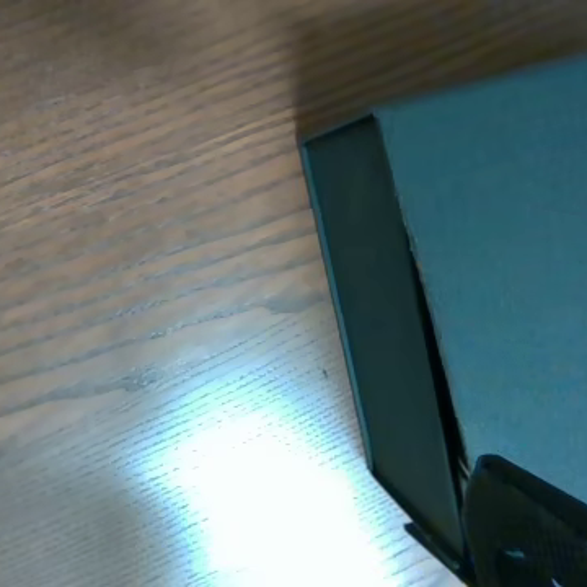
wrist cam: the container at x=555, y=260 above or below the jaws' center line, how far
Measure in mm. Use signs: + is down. -2
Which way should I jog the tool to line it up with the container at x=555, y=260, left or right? right
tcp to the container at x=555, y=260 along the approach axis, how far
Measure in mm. 101
